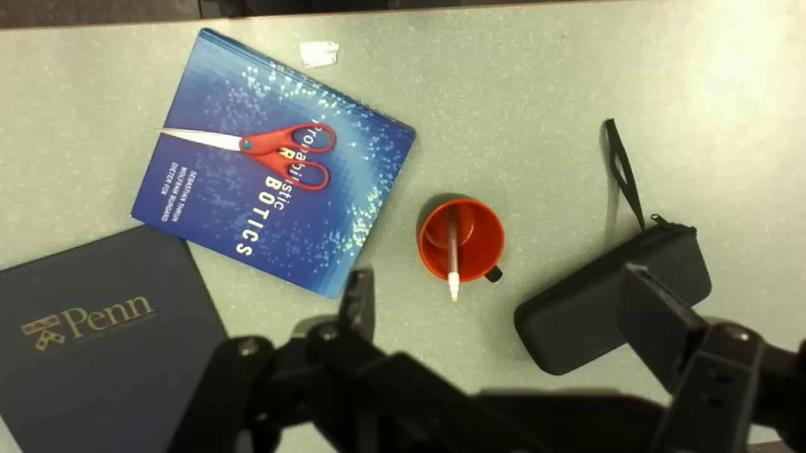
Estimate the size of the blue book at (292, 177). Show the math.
Actual span ~ 23.4 cm
Endpoints: (166, 120), (376, 215)
Span in the image = sqrt((376 - 166)**2 + (215 - 120)**2) = 230 px
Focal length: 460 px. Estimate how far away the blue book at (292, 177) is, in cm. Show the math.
Depth = focal length * actual span / span in the image = 460 * 23.4 / 230 = 46.8 cm
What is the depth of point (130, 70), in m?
0.479
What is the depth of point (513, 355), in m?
0.609
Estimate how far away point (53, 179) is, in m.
0.500
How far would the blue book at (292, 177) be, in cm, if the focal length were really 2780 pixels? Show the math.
Depth = focal length * actual span / span in the image = 2780 * 23.4 / 230 = 282.8 cm
